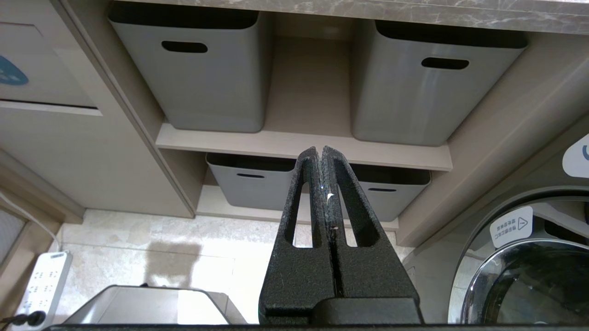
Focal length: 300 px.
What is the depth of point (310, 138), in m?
0.75
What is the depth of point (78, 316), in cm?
69.9
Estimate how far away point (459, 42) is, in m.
0.49
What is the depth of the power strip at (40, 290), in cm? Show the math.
Real span ≈ 10.6 cm
Edges: (27, 287), (60, 297)
Apparent span = √((60 - 27)² + (297 - 287)²) = 34 px
Depth = focal length × real span / apparent span = 300 × 10.6 / 34 = 93.5 cm
